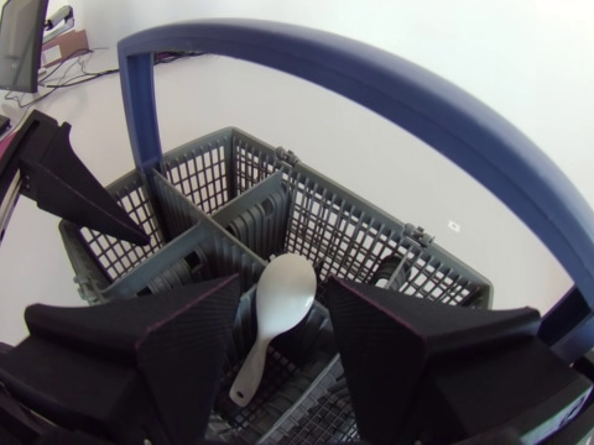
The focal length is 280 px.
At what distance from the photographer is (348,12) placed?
18.83 inches

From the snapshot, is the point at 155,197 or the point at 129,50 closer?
the point at 129,50

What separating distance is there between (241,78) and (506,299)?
67.1 cm

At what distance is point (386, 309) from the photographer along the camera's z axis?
0.236 ft

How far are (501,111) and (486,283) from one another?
1.550 ft

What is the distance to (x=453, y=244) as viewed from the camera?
12.43 inches

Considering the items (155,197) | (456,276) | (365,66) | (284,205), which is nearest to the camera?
(365,66)

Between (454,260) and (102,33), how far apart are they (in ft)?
6.222

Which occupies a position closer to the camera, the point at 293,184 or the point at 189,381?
the point at 189,381

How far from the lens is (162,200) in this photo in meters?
0.179

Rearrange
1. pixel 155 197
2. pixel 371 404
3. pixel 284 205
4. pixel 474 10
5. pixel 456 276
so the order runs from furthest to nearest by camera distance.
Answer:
pixel 474 10 → pixel 284 205 → pixel 155 197 → pixel 456 276 → pixel 371 404

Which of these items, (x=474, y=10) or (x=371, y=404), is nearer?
(x=371, y=404)

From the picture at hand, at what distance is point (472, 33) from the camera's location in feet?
1.192

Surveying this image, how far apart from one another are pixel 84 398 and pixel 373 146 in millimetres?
469

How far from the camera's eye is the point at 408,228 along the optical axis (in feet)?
0.535

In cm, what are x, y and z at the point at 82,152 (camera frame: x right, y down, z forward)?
(-35.1, -11.0, 35.2)

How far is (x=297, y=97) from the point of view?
1.788 feet

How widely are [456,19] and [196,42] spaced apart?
0.549m

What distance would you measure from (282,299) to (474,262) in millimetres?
276

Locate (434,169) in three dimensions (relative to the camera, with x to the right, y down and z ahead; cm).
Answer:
(23.0, -8.5, 42.3)

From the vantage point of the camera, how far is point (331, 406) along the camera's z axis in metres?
0.183

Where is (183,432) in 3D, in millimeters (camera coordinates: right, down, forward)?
(-33, 64, 63)

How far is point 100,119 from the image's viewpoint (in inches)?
16.80
